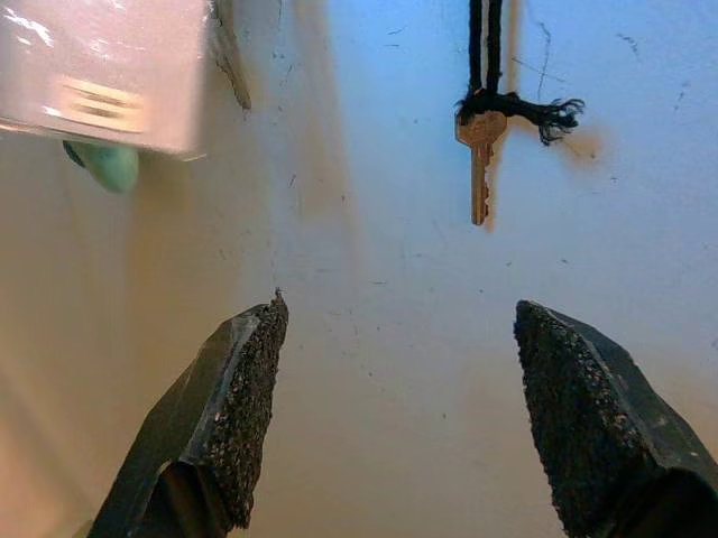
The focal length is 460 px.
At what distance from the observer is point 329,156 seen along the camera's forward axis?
0.206 m

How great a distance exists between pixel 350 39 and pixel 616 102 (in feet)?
0.329

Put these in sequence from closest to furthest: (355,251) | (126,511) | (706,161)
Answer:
1. (126,511)
2. (706,161)
3. (355,251)

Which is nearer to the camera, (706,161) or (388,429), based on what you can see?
(706,161)

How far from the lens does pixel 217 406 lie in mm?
74

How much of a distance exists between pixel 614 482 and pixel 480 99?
0.434 feet

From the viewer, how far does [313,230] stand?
0.228 metres

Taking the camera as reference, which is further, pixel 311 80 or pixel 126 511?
pixel 311 80

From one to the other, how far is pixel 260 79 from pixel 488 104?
0.342 ft

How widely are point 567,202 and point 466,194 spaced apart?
3.7cm

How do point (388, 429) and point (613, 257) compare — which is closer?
point (613, 257)

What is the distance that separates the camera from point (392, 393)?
0.245 metres

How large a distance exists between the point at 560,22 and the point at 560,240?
0.075 meters

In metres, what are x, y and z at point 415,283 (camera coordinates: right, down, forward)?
(0.027, 0.009, 0.212)

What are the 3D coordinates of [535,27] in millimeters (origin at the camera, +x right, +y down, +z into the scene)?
(59, -79, 150)

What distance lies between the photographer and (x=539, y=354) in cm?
10.0

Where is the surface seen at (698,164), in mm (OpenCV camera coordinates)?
(110, -32, 146)

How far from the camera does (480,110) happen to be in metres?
0.165

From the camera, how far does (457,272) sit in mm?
199

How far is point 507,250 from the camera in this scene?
0.185m

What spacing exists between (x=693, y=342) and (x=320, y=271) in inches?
6.37

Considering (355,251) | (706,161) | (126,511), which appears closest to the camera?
(126,511)

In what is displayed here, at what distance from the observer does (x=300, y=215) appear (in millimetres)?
228
